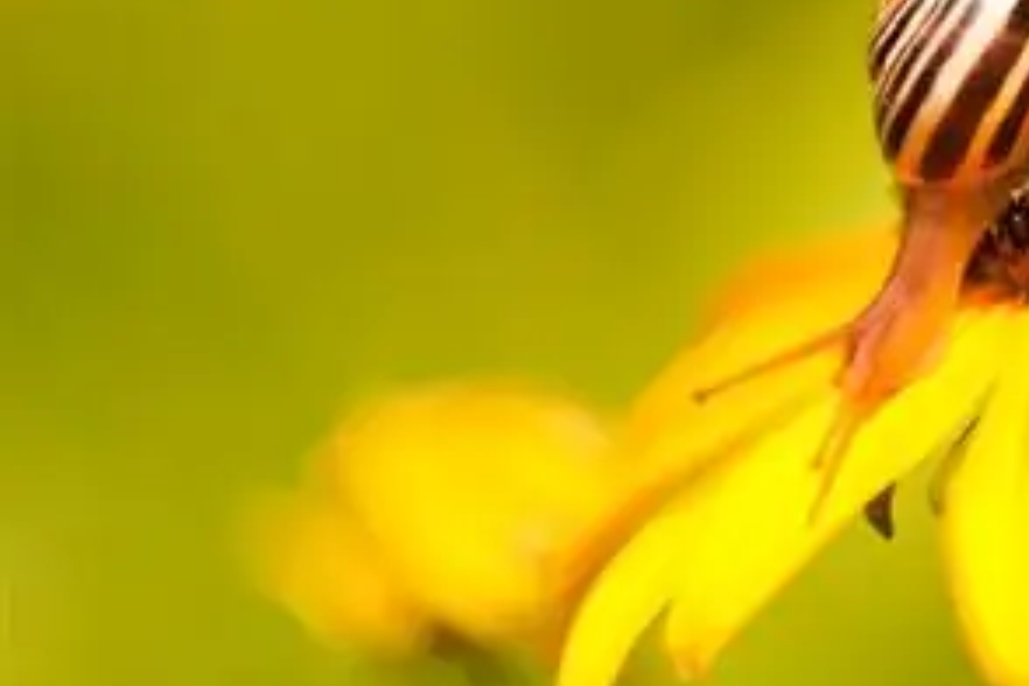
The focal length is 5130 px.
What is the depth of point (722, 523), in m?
0.278
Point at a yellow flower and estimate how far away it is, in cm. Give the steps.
Location: (442, 519)
Endpoints: (260, 575), (614, 470)
Size in pixels = sqrt((614 - 260)**2 + (575 - 470)**2) = 369 px
True size ~ 2.4 cm
Depth = focal length * true size / size in pixels = 5130 * 2.4 / 369 = 33.4 cm
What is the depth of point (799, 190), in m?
0.393
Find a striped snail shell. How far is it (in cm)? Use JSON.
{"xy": [967, 61], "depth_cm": 27.6}
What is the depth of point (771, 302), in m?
0.305
